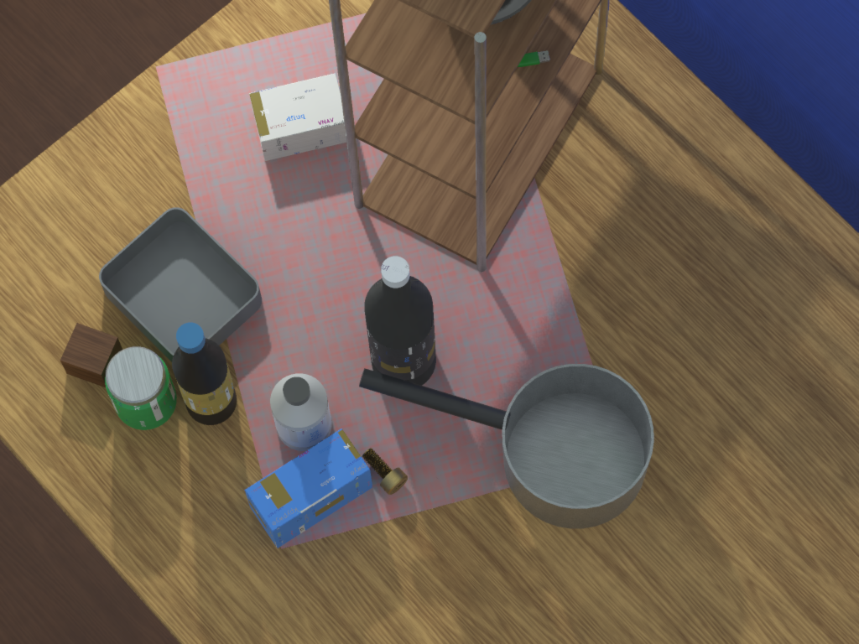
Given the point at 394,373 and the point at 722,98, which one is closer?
the point at 394,373

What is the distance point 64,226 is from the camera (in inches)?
121.68

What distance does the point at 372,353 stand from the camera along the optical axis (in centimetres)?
294.1

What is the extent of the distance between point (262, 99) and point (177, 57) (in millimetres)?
151

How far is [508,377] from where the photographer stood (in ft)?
9.890

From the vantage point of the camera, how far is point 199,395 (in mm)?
2897

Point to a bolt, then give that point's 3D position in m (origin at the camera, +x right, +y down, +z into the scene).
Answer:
[386,472], at (-0.049, 0.172, 2.958)

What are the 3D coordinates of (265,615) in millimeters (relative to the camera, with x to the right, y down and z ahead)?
(-186, 333, 2926)

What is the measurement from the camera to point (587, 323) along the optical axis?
9.960ft

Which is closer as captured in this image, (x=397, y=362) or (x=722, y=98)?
(x=397, y=362)

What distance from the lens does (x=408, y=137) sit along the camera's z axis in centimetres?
288.7

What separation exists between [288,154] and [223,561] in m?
0.506

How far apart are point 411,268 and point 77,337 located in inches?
15.79

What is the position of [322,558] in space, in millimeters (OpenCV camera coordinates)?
(-122, 269, 2947)

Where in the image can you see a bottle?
[300, 411]

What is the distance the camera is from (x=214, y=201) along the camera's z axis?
3.097m

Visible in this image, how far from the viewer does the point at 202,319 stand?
3.044m

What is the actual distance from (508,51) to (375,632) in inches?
27.02
